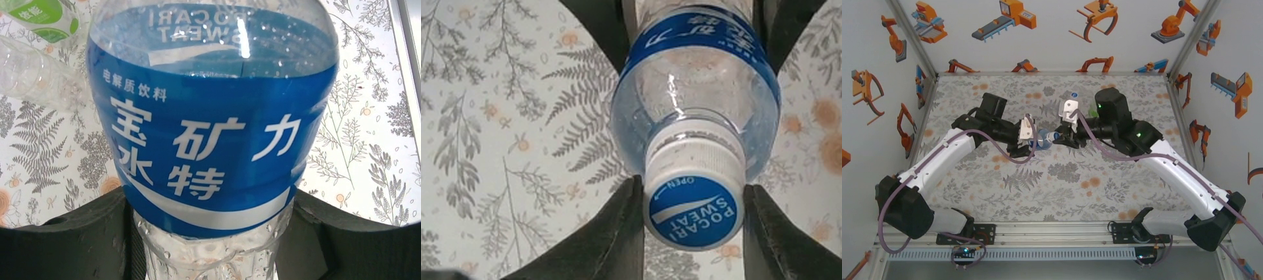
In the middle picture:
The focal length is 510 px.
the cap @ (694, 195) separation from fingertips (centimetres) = 1.3
